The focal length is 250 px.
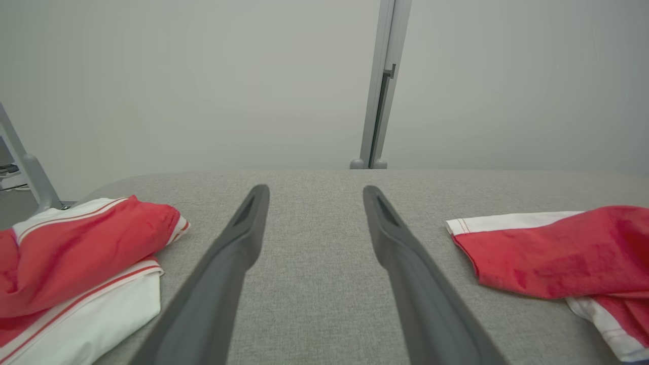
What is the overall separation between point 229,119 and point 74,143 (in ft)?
1.46

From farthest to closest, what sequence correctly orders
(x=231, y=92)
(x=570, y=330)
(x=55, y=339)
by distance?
(x=231, y=92)
(x=570, y=330)
(x=55, y=339)

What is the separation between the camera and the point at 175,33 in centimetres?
54.0

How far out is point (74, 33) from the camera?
0.52 metres

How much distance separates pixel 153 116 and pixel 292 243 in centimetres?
59.4

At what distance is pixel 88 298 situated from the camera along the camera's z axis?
0.17 metres

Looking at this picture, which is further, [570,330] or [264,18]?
[264,18]

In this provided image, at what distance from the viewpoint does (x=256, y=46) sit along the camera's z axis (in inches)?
22.18

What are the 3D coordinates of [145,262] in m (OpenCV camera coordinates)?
(-0.159, 0.077, 0.217)

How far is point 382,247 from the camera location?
3.22 inches

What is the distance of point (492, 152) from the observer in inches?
28.87

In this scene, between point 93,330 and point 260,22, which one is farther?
point 260,22

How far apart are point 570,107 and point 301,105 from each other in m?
0.75

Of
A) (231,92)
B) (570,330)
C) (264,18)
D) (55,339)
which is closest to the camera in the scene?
(55,339)

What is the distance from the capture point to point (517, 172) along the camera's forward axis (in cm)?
43.9

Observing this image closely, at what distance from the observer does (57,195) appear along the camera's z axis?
730 mm

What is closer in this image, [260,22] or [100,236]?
[100,236]

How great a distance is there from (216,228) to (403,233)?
24.4 cm

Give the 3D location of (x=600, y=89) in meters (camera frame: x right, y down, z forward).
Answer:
(0.765, -0.240, 0.644)

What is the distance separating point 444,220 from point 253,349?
23.9cm

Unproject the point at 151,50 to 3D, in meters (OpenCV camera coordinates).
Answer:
(-0.395, -0.287, 0.553)

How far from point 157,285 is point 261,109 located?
50.5cm

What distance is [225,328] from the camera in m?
0.06
